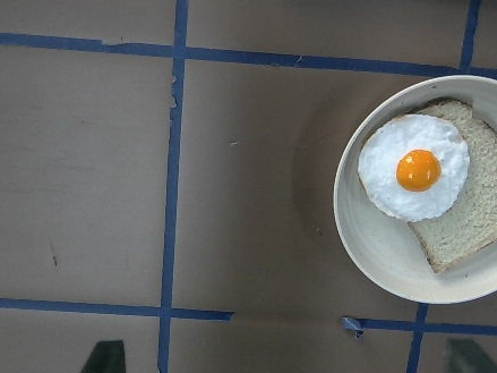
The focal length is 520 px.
* **forward distance from fingertips along the approach axis to the plate at (384, 255):** 0.308 m.
* **fingertip-to-plate at (384, 255) lateral offset:** 0.118 m right.
